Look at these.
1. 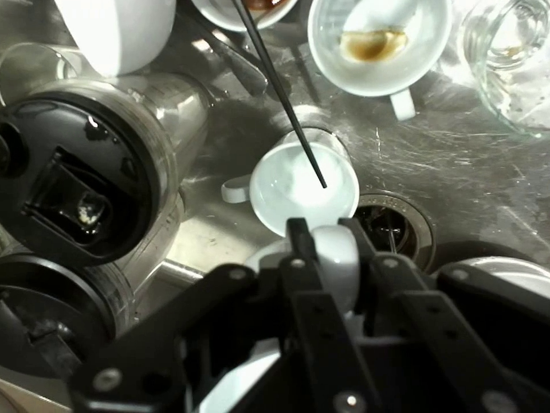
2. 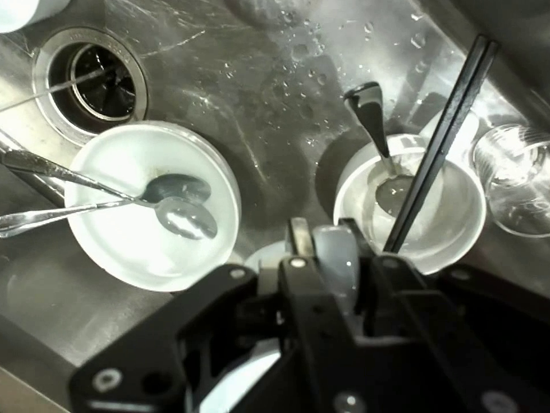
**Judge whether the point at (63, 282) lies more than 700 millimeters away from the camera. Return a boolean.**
false

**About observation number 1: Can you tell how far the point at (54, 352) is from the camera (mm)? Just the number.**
266

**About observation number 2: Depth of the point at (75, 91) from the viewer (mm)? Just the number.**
420

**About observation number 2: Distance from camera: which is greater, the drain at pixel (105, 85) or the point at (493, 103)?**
drain at pixel (105, 85)

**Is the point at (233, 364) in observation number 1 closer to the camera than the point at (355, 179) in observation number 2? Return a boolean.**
true

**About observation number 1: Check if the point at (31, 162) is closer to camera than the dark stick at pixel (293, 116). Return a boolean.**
true

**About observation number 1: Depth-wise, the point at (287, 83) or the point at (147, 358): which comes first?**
point at (147, 358)

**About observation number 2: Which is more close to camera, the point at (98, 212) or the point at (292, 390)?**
point at (292, 390)

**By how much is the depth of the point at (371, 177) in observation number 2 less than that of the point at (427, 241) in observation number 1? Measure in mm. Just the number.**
71

